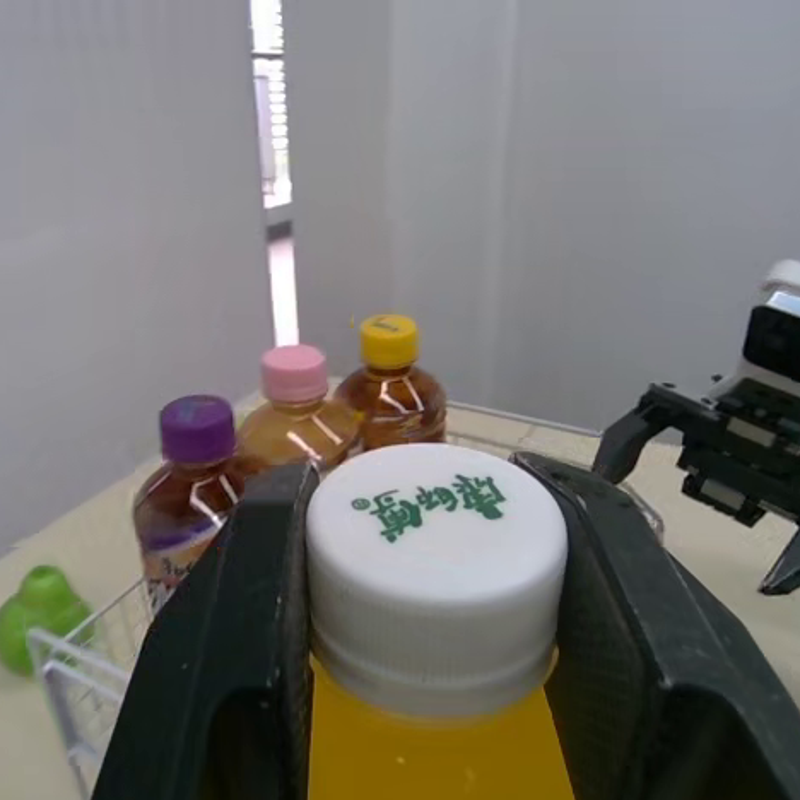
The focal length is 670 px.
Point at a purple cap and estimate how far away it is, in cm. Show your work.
Pixel: (195, 423)
Endpoints: (161, 429), (233, 429)
Apparent size = 233 - 161 = 72 px
Physical size ≈ 2.9 cm
Depth = focal length * physical size / apparent size = 670 * 2.9 / 72 = 27.0 cm
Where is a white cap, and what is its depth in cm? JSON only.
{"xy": [435, 539], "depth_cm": 7.6}
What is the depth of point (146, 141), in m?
0.828
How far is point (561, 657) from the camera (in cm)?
8.0
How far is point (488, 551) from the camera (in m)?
0.074
